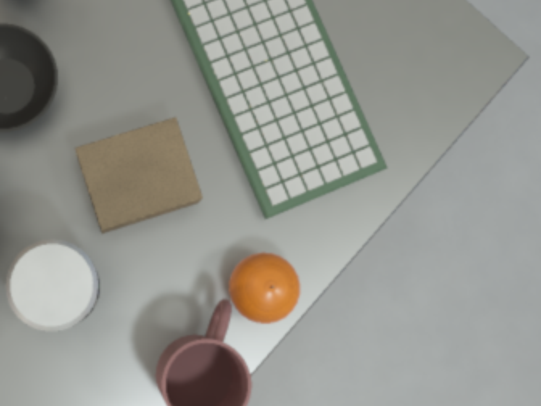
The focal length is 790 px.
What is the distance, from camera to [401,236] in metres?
1.632

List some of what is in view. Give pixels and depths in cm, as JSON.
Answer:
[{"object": "bowl", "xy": [0, 78], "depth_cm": 73.3}, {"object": "can", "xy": [52, 285], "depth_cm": 61.7}]

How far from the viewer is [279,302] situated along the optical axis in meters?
0.705

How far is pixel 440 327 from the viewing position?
5.327 ft

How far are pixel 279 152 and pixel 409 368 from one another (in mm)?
954

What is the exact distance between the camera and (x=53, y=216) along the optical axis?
731 mm

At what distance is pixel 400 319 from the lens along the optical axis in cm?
160.9

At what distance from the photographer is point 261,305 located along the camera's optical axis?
0.702 m

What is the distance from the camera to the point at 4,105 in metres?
0.730

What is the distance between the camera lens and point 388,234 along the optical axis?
64.07 inches

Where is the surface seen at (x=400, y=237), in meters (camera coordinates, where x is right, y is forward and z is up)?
(0.258, 1.631, -0.070)

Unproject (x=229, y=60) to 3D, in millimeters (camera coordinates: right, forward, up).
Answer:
(-40, 769, 138)

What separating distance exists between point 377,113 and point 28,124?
34.3cm
